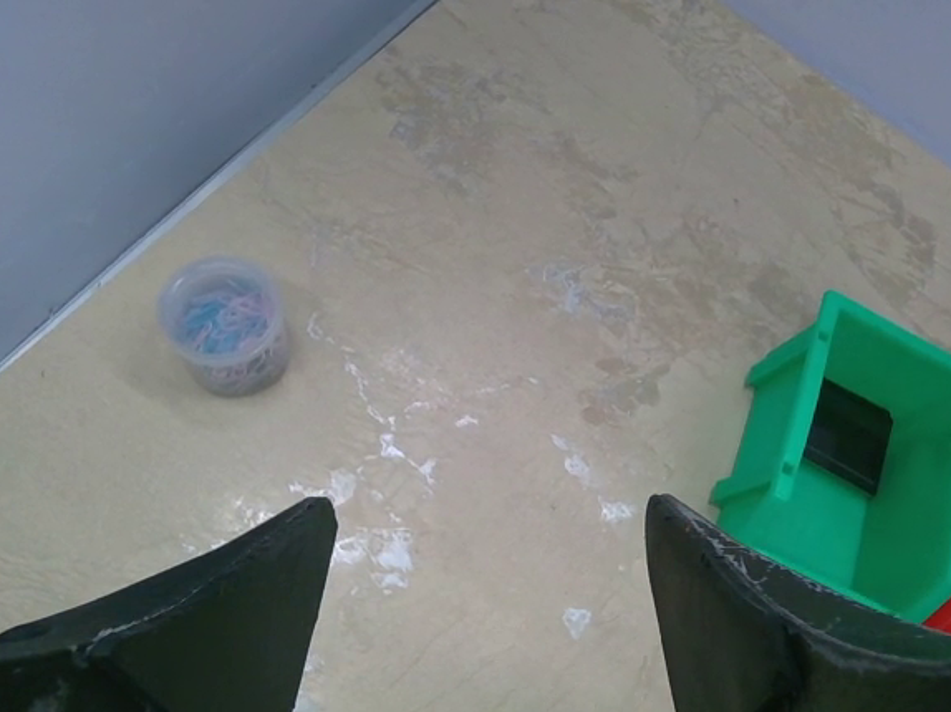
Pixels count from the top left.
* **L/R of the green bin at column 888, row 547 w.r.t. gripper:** Right.
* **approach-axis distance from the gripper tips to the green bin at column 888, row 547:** 12.0 cm.
